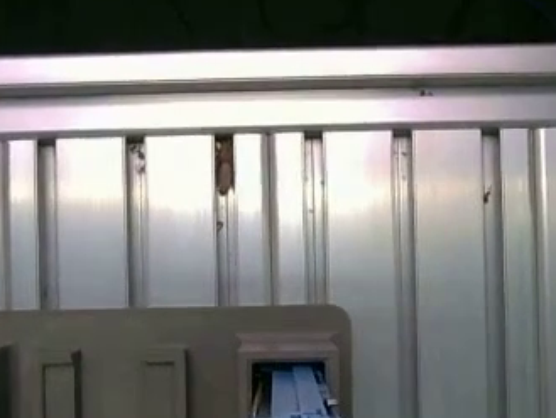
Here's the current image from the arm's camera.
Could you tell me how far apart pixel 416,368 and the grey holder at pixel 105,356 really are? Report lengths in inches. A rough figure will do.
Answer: 5 in
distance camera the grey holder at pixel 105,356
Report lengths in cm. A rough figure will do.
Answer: 29 cm
